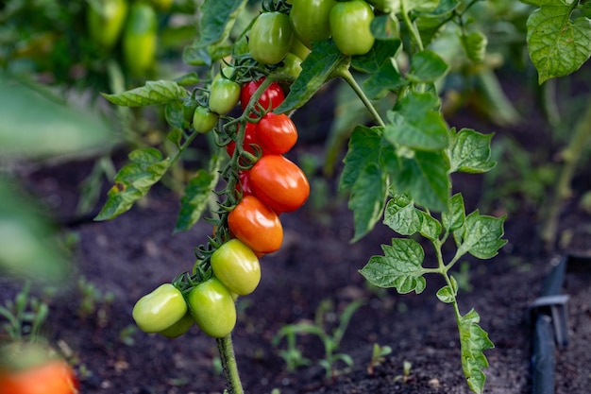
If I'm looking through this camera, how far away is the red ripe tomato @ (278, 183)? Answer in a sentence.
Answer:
The camera is separated from the red ripe tomato @ (278, 183) by 712 mm.
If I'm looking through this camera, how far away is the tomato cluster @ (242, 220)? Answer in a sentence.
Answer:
The camera is separated from the tomato cluster @ (242, 220) by 713 mm.
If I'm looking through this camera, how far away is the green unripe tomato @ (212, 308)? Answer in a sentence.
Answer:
The camera is separated from the green unripe tomato @ (212, 308) by 706 mm.
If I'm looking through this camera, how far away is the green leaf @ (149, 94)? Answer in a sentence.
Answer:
The camera is separated from the green leaf @ (149, 94) by 765 mm.
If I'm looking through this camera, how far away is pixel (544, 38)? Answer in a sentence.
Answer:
The camera is separated from pixel (544, 38) by 763 mm.
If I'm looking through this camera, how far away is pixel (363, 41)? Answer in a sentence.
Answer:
The camera is separated from pixel (363, 41) by 661 mm.
